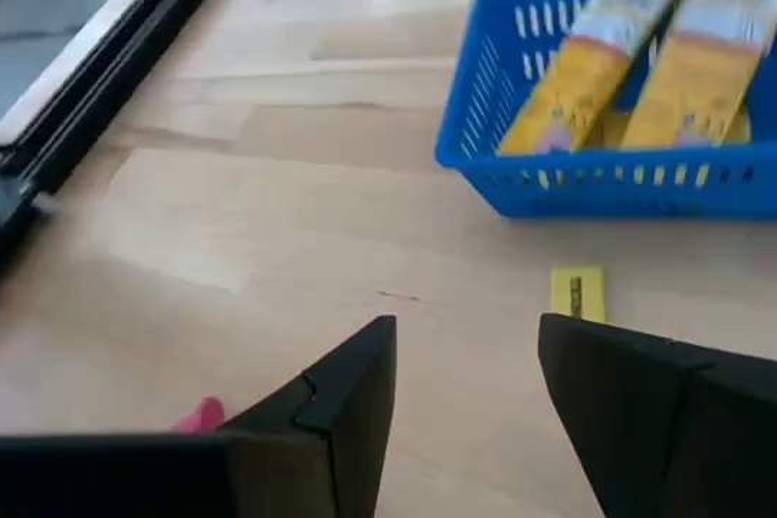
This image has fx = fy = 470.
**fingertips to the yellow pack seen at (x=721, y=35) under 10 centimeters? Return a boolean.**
False

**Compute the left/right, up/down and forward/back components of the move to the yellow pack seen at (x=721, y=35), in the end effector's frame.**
Right by 10.9 centimeters, then up by 7.4 centimeters, then forward by 11.5 centimeters

